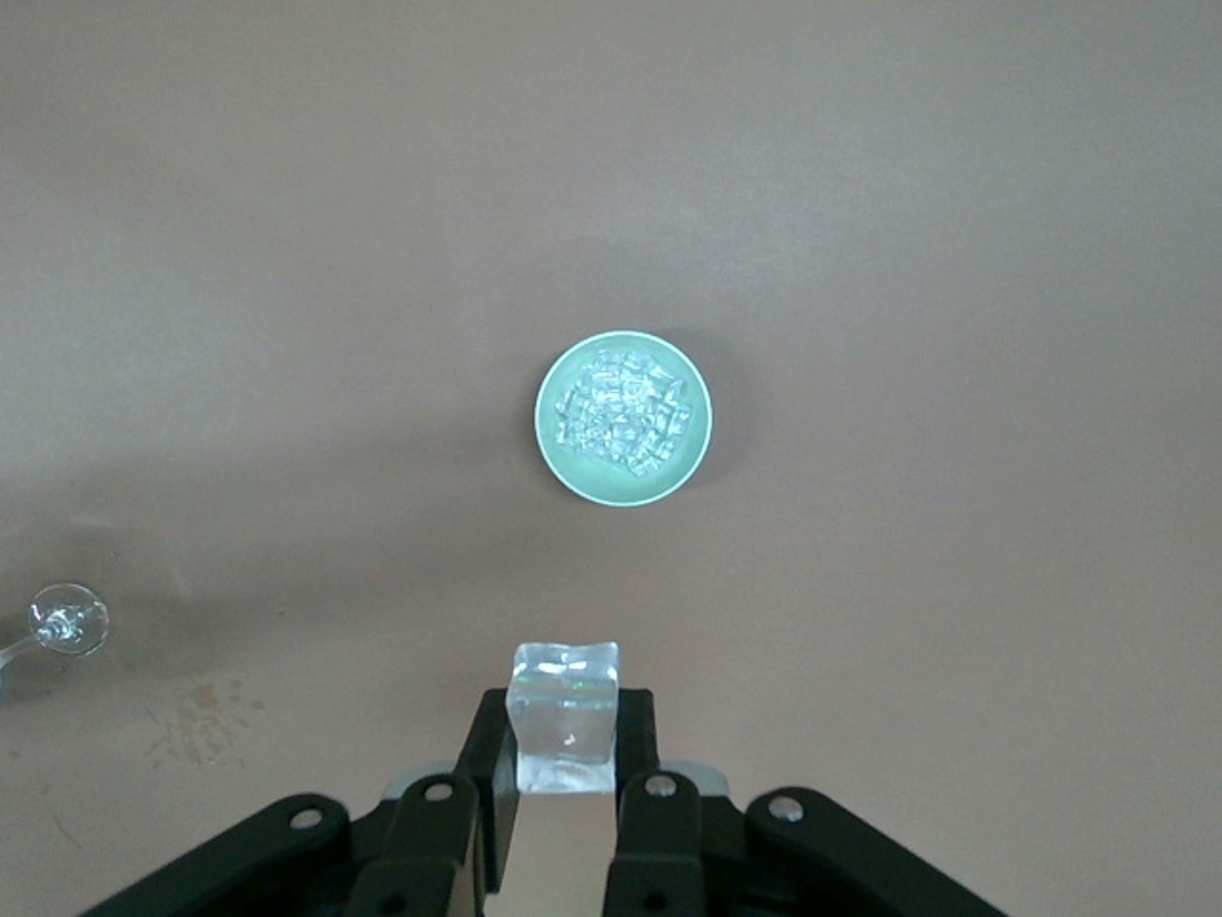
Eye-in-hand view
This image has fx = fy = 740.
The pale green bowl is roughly 13.5 cm across.
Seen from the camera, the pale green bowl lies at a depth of 59.3 cm.
